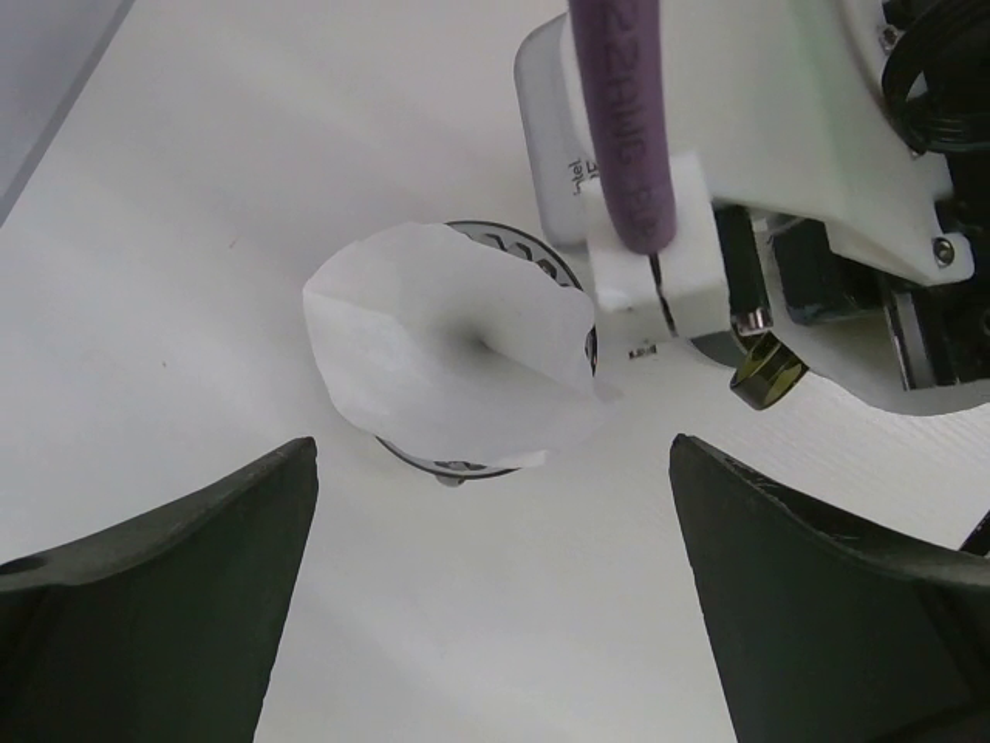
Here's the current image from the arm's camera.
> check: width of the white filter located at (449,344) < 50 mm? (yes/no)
No.
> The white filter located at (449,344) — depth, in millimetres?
Close to 302 mm.
